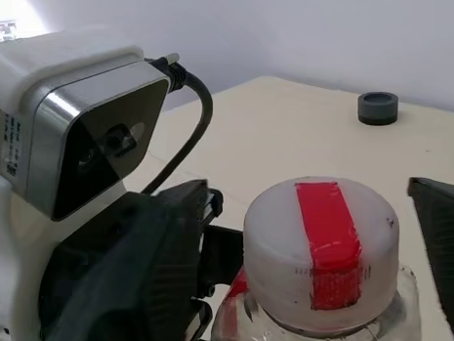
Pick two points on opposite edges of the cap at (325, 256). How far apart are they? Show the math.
True span ≈ 3.5 cm
Edge pixels: (244, 256), (397, 256)
Span in the image = 397 − 244 = 153 px
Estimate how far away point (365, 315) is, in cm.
8.7
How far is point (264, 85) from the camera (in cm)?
81.0
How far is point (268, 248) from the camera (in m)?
0.08
